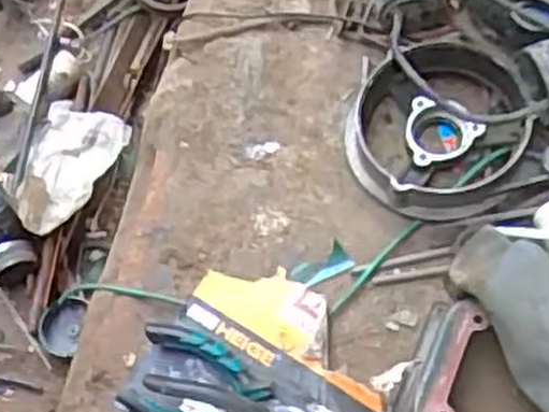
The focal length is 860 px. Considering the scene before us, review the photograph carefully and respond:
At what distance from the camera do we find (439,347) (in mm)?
548

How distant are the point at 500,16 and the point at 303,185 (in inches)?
7.24

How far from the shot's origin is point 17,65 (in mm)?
893

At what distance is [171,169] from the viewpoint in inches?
26.88

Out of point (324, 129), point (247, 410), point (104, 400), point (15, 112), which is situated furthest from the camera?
point (15, 112)

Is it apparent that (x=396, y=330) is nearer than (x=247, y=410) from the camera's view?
No

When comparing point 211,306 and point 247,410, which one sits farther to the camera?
point 211,306

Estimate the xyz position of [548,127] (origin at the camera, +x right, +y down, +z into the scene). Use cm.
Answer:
(19.0, -5.4, 62.9)

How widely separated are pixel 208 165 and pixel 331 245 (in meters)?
0.119

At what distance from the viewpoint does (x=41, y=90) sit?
86.4cm

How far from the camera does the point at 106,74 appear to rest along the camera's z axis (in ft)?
2.845

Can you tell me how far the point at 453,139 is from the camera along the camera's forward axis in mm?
666

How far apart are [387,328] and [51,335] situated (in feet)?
1.067

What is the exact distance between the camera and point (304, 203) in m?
0.647

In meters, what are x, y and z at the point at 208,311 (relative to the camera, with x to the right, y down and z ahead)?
(-0.047, 0.075, 0.609)

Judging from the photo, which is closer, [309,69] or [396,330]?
[396,330]

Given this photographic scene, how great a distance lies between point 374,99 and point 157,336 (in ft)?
0.809

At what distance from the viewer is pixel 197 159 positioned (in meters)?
0.675

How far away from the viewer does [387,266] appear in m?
0.621

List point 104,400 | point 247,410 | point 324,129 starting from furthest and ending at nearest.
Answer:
point 324,129 → point 104,400 → point 247,410

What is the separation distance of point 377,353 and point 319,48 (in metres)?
0.254

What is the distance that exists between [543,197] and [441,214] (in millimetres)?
71

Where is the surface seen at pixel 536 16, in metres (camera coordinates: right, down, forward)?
(0.181, -0.130, 0.631)
